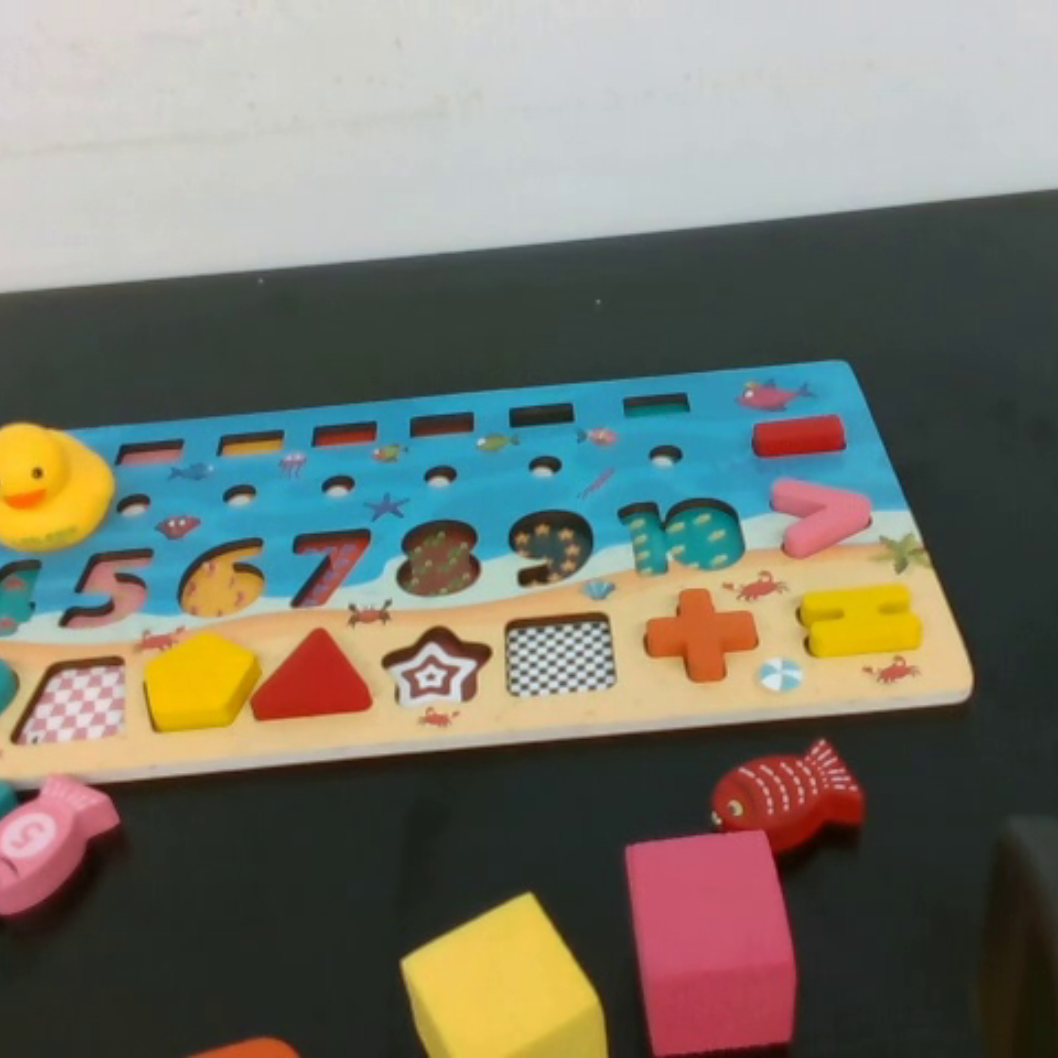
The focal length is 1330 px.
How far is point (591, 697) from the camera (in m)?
0.447
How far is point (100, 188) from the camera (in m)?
0.629
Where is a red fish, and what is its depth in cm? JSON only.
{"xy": [790, 796], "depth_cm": 40.4}
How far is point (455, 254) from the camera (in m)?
0.663
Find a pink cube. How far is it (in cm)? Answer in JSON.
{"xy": [710, 942], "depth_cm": 33.6}
